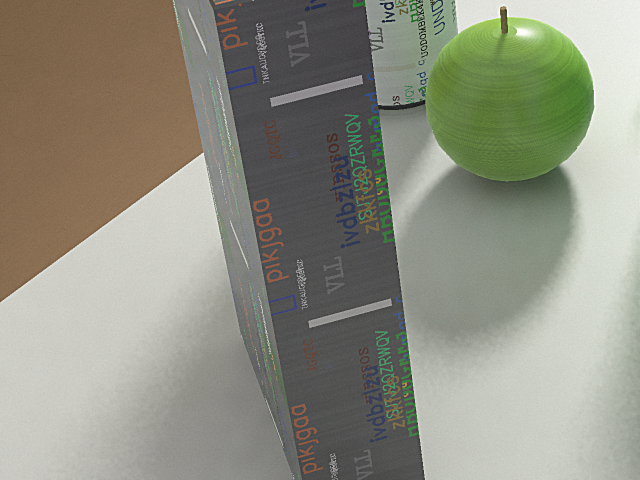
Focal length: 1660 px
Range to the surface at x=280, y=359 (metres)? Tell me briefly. 0.467 m.
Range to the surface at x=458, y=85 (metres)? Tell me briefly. 0.605 m.
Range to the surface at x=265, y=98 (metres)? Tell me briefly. 0.417 m.
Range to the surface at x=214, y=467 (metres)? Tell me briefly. 0.533 m.
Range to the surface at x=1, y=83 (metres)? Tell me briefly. 2.232 m.
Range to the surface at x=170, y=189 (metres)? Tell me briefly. 0.661 m.
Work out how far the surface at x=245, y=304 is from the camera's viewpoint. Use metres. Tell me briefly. The depth is 0.530 m.
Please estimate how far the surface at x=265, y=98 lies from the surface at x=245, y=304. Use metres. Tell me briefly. Roughly 0.127 m.
